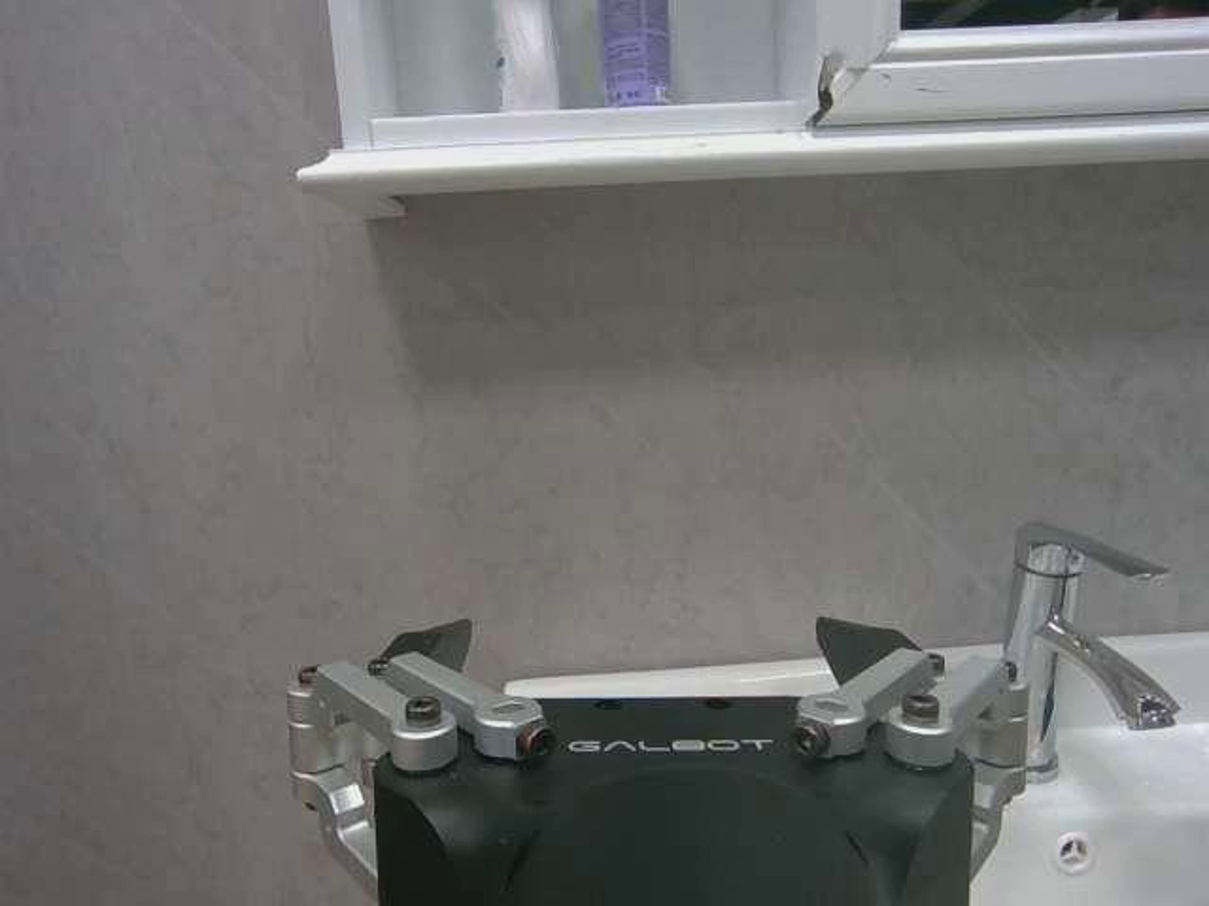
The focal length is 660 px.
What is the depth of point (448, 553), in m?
0.513
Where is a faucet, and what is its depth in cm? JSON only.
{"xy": [1051, 555], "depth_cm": 44.6}
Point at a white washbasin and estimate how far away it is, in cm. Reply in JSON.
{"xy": [1106, 835], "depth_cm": 45.4}
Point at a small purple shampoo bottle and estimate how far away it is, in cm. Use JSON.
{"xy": [635, 42], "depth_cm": 40.2}
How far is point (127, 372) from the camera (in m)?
0.481
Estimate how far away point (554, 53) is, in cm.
40.8
